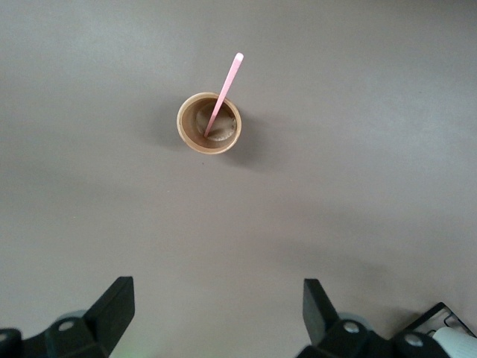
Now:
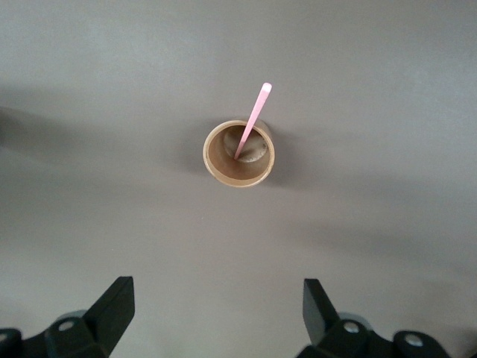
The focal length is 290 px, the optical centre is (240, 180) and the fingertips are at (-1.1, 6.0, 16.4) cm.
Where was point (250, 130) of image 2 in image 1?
[221, 103]
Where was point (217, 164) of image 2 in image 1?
[188, 133]
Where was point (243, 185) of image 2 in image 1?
[210, 152]
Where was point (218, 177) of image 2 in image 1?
[188, 143]
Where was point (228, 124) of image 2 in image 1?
[202, 96]
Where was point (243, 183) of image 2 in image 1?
[211, 150]
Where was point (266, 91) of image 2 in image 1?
[238, 60]
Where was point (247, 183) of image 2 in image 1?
[214, 151]
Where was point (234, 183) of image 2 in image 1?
[202, 150]
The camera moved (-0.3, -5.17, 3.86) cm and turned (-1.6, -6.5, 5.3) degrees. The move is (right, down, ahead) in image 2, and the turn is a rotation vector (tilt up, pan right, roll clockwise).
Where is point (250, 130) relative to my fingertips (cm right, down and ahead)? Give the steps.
In image 1: (221, 103)
Lens distortion: small
Without the rotation = (221, 103) rotated by (1.6, 6.5, -5.3) degrees = (246, 95)
Shift in y = 95 - 130 = -35 px
Pixels from centre = 95 - 180 = -85 px
Depth = (focal length * move down - pixels from centre * move ahead) / shift = (290 * (-5.17) - (-85) * 3.86) / (-35) = (-1499.3 - (-328.1)) / (-35) = -1171.2 / (-35) = 33.5 cm
Right of the camera = (x - centre x) * depth / focal length = (250 - 240) * 33.5 / 290 = 1.2 cm
Down from the camera = (y - centre y) * depth / focal length = (130 - 180) * 33.5 / 290 = -5.8 cm
From the fingertips = (right, down, depth) - fingertips = (1.2, -5.8, 33.5) - (-1.1, 6.0, 16.4) = (2.3, -11.8, 17.1) cm
Between the fingers? no
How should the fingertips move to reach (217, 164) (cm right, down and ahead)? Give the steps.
In image 1: (188, 133)
Lens distortion: small
Without the rotation = (188, 133) rotated by (1.6, 6.5, -5.3) degrees = (217, 129)
Shift in y = 129 - 164 = -35 px
Pixels from centre = 129 - 180 = -51 px
Depth = (focal length * move down - pixels from centre * move ahead) / shift = (290 * (-5.17) - (-51) * 3.86) / (-35) = (-1499.3 - (-196.86)) / (-35) = -1302.44 / (-35) = 37.2 cm
Right of the camera = (x - centre x) * depth / focal length = (217 - 240) * 37.2 / 290 = -3.0 cm
Down from the camera = (y - centre y) * depth / focal length = (164 - 180) * 37.2 / 290 = -2.1 cm
From the fingertips = (right, down, depth) - fingertips = (-3.0, -2.1, 37.2) - (-1.1, 6.0, 16.4) = (-1.9, -8.1, 20.8) cm
Between the fingers? no
